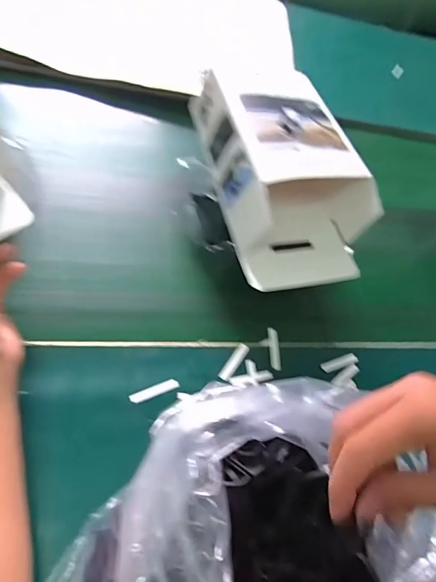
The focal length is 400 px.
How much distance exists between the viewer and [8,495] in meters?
0.283

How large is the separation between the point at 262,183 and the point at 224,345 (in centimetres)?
17.1

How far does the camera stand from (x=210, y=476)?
280 mm

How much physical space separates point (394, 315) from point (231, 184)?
0.499 m

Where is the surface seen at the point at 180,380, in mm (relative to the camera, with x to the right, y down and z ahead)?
(-38, 90, 403)

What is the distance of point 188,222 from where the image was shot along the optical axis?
48.4 cm

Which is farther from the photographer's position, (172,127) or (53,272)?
(172,127)

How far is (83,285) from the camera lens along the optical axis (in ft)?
1.519

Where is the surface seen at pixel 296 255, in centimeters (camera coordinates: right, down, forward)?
(8.6, -3.8, 43.6)

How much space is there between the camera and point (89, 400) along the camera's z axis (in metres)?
0.367

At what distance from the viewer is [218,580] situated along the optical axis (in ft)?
0.800

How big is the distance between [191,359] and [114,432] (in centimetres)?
10.2

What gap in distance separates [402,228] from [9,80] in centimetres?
71.6

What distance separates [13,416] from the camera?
0.313 m

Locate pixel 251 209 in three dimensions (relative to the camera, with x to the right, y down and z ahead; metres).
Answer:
(0.033, -0.080, 0.396)

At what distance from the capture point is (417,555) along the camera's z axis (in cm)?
27.5

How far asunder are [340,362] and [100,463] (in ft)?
0.890

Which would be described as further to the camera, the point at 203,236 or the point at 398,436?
the point at 203,236

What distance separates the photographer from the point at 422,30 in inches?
57.57

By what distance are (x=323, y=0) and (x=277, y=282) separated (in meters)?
1.590

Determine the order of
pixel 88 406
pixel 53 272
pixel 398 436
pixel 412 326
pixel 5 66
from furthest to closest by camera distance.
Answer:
pixel 412 326
pixel 5 66
pixel 53 272
pixel 88 406
pixel 398 436

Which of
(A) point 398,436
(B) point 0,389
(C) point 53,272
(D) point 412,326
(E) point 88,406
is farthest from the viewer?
(D) point 412,326

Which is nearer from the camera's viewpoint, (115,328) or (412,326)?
(115,328)
